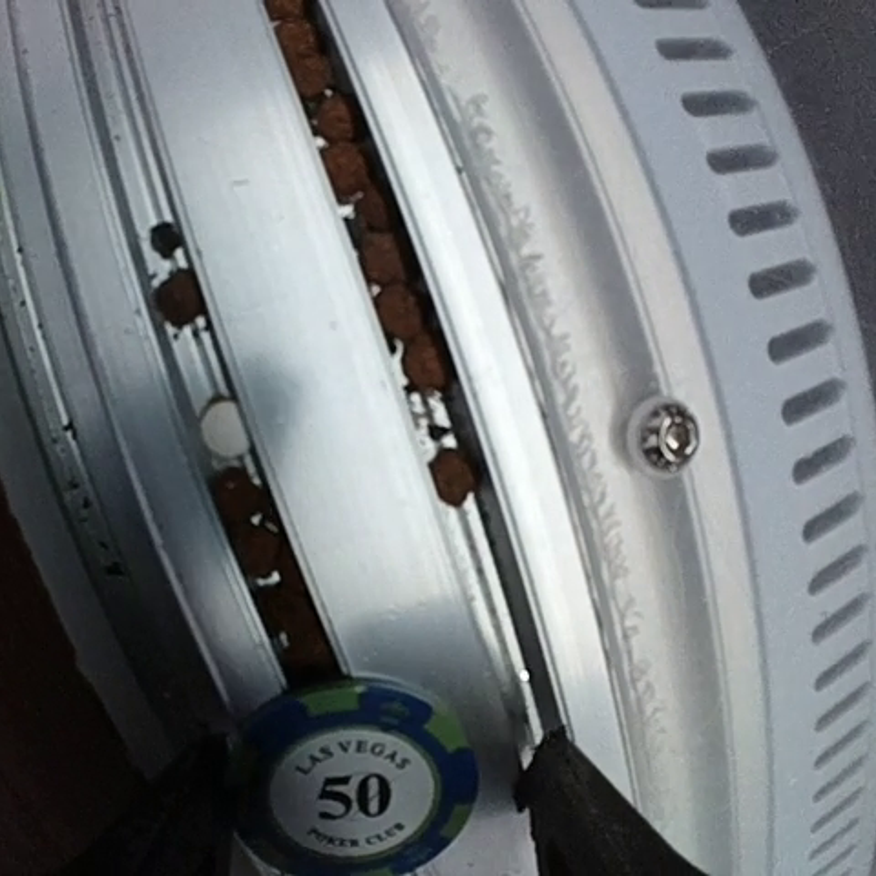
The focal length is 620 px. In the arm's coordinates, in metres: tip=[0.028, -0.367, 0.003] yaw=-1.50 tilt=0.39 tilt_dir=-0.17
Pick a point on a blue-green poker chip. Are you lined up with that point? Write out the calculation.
Blue-green poker chip: pixel (354, 774)
Spot straight below the gripper: (381, 770)
Error right in the picture ~ -0.005 m
Error up in the picture ~ 0.004 m
Picture right, in the arm's axes = (cos(yaw), sin(yaw)) = (cos(-1.50), sin(-1.50)) = (0.071, -0.997)
Picture up, in the arm's axes = (-sin(yaw), cos(yaw)) = (0.997, 0.071)
Move = error right * picture right + error up * picture up = -0.005 * (0.071, -0.997) + 0.004 * (0.997, 0.071) = (0.004, 0.005) m
New position = tip + move = (0.028, -0.367) + (0.004, 0.005) = (0.032, -0.362) m
Length of the move = sqrt(0.004**2 + 0.005**2) = 0.006 m
Lined up (within 0.02 m)? 0.006 < 0.02, so yes
